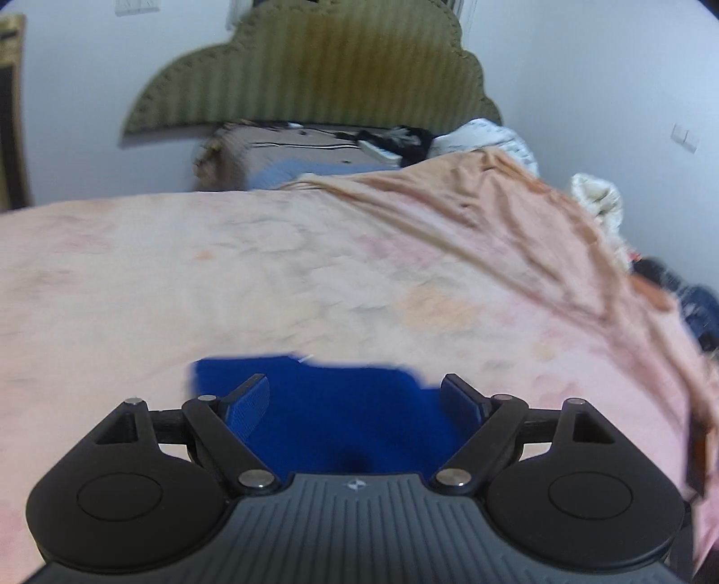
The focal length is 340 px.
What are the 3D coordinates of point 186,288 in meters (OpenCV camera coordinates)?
(-0.194, -0.013, 0.350)

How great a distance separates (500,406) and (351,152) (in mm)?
1110

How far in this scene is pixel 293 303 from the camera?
370 mm

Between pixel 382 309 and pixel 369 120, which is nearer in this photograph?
pixel 382 309

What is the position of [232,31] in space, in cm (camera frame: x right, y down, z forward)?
(-47.0, -101.1, 90.0)

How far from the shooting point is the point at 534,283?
18.59 inches

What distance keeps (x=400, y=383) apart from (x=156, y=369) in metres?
0.22

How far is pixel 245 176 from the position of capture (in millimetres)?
826

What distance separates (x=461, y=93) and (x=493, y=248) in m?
1.50

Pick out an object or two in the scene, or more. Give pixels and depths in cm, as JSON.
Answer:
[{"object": "pink sheet", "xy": [315, 270], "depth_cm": 42.5}, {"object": "blue garment", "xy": [351, 422], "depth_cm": 26.0}, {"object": "olive padded headboard", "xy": [315, 77], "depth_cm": 115.7}]

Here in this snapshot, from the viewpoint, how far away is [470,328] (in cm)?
39.2

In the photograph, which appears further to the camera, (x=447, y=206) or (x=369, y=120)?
(x=369, y=120)

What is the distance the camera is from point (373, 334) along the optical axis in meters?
0.36

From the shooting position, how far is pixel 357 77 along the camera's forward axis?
124.1cm

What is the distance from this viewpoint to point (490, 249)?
524 mm

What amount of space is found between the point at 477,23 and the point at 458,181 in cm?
148.9

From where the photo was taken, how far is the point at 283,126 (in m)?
1.19

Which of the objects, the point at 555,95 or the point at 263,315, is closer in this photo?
the point at 263,315
